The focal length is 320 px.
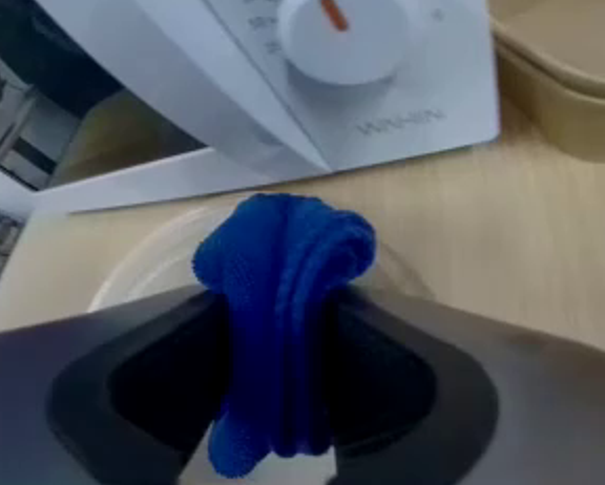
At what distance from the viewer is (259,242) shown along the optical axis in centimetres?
9.8

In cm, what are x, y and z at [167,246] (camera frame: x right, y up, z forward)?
(-9.4, -0.6, 21.6)

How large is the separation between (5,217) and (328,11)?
2799 mm

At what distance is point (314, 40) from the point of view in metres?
0.069

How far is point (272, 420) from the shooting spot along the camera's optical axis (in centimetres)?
10.2

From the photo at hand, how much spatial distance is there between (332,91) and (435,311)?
0.259 ft

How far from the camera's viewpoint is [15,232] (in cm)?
186.0

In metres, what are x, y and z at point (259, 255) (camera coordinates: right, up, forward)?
(-0.013, -0.004, 0.096)

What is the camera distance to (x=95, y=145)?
0.554ft

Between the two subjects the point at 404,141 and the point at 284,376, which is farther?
the point at 404,141

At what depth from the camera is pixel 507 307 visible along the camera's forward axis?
0.119 m

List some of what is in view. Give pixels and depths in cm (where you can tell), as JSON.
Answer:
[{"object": "folded blue cloth", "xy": [278, 309], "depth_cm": 9.5}, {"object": "clear glass turntable plate", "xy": [129, 261]}]

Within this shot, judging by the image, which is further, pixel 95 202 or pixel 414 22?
pixel 95 202

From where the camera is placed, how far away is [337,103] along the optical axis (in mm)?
111

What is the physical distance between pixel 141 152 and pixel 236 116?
9.8 centimetres

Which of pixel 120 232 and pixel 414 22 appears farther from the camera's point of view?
pixel 120 232

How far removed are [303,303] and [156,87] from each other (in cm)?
8.0

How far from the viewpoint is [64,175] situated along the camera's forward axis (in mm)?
217
